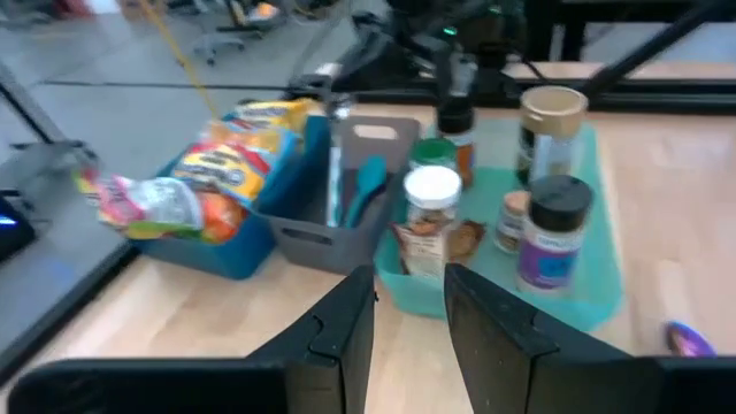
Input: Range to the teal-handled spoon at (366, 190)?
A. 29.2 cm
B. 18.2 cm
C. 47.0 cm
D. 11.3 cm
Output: C
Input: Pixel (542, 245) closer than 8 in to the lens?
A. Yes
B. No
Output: B
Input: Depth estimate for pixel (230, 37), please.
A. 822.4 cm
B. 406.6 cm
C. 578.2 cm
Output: B
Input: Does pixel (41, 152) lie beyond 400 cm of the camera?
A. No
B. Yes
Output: A
